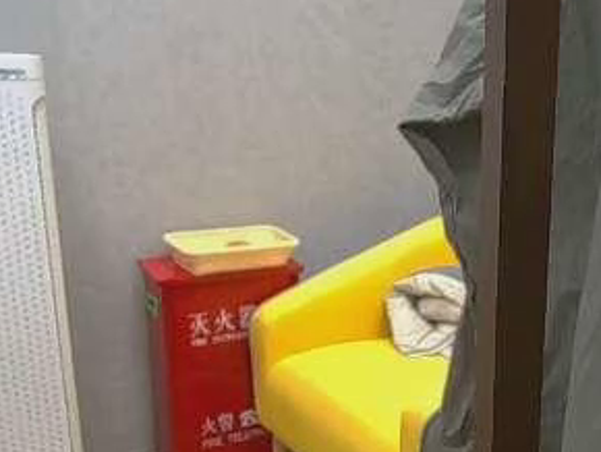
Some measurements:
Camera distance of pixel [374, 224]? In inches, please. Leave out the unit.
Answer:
92.3
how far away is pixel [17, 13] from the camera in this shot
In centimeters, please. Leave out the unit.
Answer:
195.0
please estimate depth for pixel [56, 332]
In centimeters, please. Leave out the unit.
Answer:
164.1
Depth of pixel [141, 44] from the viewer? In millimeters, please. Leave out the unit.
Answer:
2051
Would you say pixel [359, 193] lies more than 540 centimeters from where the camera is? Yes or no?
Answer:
No
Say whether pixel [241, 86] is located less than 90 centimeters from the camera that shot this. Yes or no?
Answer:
No
